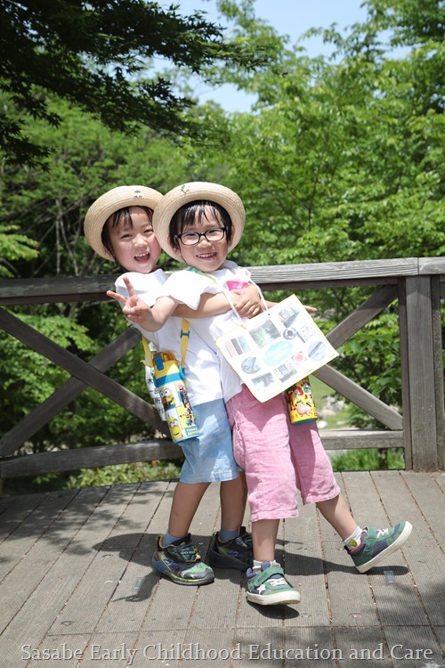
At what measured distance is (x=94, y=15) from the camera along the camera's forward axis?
13.7ft

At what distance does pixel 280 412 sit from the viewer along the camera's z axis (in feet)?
8.77

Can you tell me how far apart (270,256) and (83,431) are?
13.5ft

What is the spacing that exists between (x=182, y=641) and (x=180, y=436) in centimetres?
71

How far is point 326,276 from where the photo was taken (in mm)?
3893

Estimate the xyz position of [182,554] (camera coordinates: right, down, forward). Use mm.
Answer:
(-159, 864, 2828)

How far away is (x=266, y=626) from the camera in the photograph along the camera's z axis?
2.36 metres

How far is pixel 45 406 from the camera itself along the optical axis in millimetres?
3885

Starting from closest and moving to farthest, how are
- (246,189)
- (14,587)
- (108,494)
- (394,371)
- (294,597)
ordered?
(294,597), (14,587), (108,494), (394,371), (246,189)

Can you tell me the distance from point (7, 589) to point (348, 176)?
7.11 metres

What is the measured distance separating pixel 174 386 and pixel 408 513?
4.62 ft

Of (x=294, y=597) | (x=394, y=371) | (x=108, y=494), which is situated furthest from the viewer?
(x=394, y=371)

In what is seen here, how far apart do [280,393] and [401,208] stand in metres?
6.01

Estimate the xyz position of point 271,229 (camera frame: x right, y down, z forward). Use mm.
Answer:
(674, -1453, 10023)

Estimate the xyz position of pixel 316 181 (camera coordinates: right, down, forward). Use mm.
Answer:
(1185, -1926, 9102)

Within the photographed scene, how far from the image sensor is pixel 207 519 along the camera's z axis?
11.5 feet

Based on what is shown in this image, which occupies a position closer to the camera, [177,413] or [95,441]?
[177,413]

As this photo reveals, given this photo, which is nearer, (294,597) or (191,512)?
(294,597)

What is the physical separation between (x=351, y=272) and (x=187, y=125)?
81.8 inches

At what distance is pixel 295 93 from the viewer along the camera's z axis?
9188 millimetres

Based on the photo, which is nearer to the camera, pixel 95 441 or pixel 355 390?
pixel 355 390

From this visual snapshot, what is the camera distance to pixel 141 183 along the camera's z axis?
37.3 feet

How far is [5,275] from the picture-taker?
1081 centimetres
